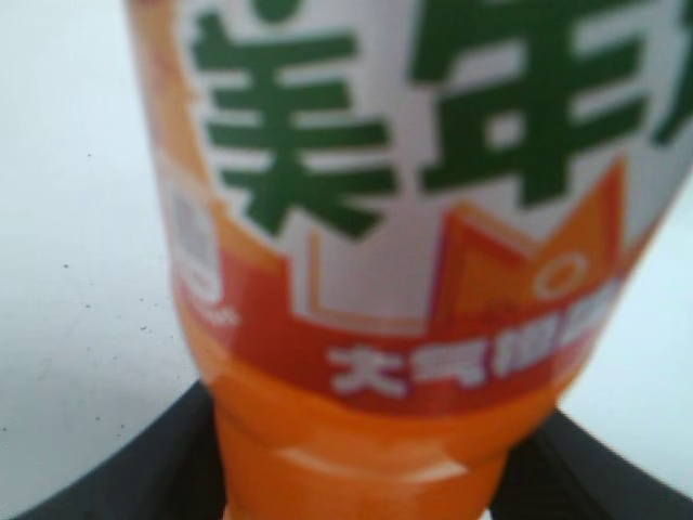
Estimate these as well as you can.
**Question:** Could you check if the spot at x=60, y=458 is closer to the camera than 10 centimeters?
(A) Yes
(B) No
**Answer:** B

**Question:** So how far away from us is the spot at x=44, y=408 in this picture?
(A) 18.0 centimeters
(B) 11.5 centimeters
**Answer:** A

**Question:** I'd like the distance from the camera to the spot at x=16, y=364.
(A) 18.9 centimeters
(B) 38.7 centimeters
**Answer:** A

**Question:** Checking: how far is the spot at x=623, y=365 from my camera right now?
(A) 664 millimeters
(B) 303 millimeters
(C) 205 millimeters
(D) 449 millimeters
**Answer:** C

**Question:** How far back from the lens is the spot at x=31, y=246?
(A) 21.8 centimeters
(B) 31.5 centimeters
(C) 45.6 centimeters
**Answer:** A

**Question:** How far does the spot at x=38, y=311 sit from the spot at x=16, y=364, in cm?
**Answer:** 2.1 centimeters.

